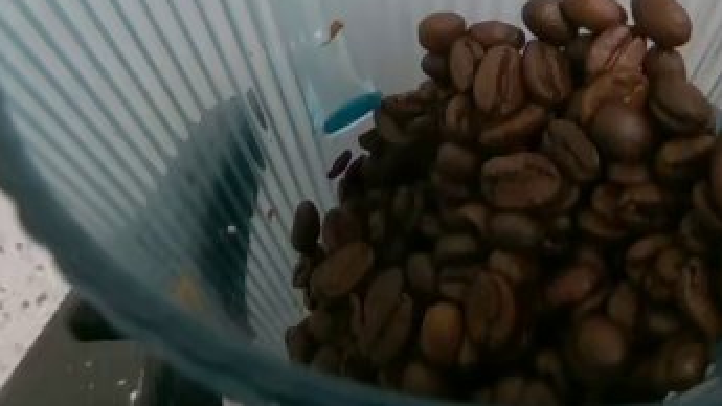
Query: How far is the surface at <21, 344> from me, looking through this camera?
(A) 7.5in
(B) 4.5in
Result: (A) 7.5in
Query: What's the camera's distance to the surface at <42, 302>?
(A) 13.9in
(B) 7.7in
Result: (B) 7.7in
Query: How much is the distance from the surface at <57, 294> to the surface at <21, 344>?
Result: 0.6in
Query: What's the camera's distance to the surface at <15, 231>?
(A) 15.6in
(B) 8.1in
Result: (B) 8.1in
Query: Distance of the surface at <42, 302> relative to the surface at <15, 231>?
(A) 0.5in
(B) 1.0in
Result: (B) 1.0in
